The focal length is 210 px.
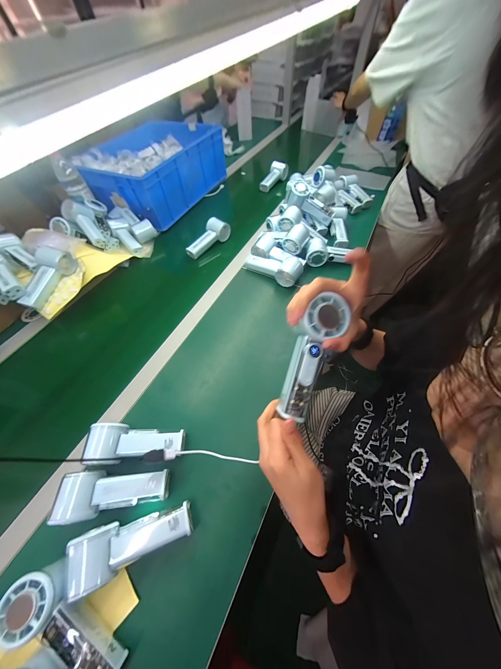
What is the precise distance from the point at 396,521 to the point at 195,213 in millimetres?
1097

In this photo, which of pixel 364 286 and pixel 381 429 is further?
pixel 381 429

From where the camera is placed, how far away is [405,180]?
2.219 ft

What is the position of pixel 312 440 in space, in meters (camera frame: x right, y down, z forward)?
(0.154, 0.261, 0.526)

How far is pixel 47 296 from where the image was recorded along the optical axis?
506 mm

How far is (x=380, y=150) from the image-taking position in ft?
3.097

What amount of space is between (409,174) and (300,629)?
161.7 cm

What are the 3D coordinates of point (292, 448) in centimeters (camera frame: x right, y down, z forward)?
(4.6, 12.4, 23.3)

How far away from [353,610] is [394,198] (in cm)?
96.4

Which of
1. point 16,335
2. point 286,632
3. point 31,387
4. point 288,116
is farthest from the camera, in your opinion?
point 288,116

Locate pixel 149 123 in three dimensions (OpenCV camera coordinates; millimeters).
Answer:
(-410, -860, 866)

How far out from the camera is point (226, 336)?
0.511m

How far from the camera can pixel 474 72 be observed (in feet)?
1.954

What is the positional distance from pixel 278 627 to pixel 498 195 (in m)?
1.608

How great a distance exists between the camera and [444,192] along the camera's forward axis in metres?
0.640

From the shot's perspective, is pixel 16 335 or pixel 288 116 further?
pixel 288 116

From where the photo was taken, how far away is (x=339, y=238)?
2.058 feet

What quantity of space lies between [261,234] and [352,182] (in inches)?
17.45

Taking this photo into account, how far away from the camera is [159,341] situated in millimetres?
784

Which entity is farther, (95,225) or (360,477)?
(95,225)

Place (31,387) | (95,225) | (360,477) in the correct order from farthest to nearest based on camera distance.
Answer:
(95,225), (31,387), (360,477)

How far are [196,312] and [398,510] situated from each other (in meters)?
0.515

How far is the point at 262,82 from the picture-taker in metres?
1.126
